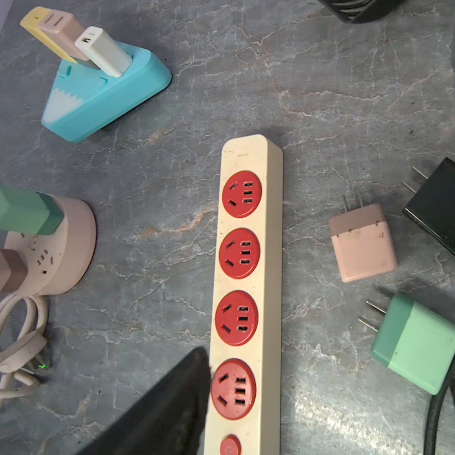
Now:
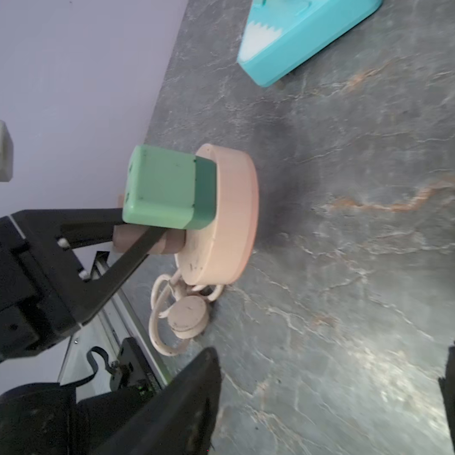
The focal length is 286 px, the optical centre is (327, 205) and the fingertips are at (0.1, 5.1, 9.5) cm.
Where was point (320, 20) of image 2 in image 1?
[116, 94]
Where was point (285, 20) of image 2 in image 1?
[85, 92]
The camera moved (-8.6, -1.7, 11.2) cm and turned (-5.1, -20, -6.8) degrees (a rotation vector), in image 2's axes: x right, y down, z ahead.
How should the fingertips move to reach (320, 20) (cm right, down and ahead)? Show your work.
Same point in image 1: (116, 94)
Lens distortion: small
Corrected for the turn = (116, 94) rotated by (5.1, 20, 6.8) degrees = (251, 68)
Parallax in x = 251 − 320 = -69 px
Pixels from centre = 251 − 327 = -76 px
Depth = (focal length × move right − pixels from centre × move ahead) / parallax = (286 × (-8.6) − (-76) × 11.2) / (-69) = (-2459.6 − (-851.2)) / (-69) = -1608.4 / (-69) = 23.3 cm
Right of the camera ≈ -0.6 cm
Down from the camera ≈ -14.0 cm
Offset = (right, down, depth) − fingertips = (-0.6, -14.0, 23.3) − (0.1, 5.1, 9.5) = (-0.7, -19.1, 13.8) cm
Would closing now pinch that exact spot? no
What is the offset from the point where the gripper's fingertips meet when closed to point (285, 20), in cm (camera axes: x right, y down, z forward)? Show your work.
Same point in image 1: (85, 92)
Lens distortion: small
Corrected for the turn = (85, 92) rotated by (5.1, 20, 6.8) degrees = (229, 67)
Parallax in x = 229 − 285 = -56 px
Pixels from centre = 229 − 327 = -98 px
Depth = (focal length × move right − pixels from centre × move ahead) / parallax = (286 × (-8.6) − (-98) × 11.2) / (-56) = (-2459.6 − (-1097.6)) / (-56) = -1362 / (-56) = 24.3 cm
Right of the camera ≈ -3.7 cm
Down from the camera ≈ -14.6 cm
Offset = (right, down, depth) − fingertips = (-3.7, -14.6, 24.3) − (0.1, 5.1, 9.5) = (-3.8, -19.7, 14.8) cm
Would closing now pinch that exact spot? no
